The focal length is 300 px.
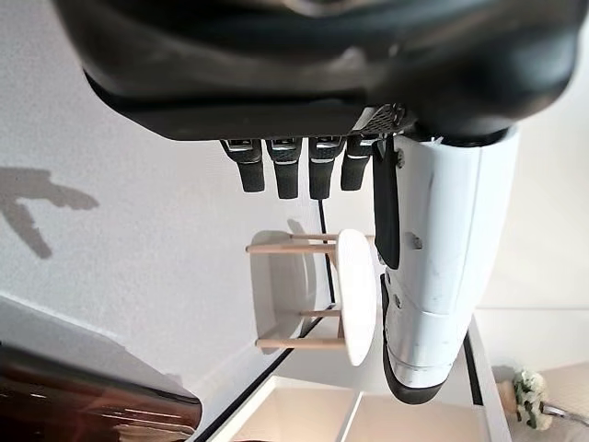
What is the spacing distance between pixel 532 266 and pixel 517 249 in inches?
3.47

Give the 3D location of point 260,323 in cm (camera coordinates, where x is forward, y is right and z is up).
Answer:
(107.5, -15.1, -37.5)

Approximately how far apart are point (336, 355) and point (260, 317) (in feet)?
1.007

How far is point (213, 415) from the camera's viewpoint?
0.858 m

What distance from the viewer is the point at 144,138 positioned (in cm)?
71.0

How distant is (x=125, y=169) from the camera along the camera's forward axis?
66.8 cm

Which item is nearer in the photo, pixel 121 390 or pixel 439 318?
pixel 439 318

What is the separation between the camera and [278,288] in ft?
3.894

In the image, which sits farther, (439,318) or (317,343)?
(317,343)

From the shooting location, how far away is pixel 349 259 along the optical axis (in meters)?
0.933

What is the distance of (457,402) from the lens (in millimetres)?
792

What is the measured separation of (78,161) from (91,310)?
29.5 centimetres

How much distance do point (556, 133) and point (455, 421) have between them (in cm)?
108.4

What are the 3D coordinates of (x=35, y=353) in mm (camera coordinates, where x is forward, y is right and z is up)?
(272, -243, -121)

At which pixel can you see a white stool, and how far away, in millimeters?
(357,297), 962 millimeters

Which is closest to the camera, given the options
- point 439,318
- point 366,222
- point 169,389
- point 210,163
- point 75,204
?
point 439,318

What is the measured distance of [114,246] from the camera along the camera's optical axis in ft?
2.092

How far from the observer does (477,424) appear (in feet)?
2.321
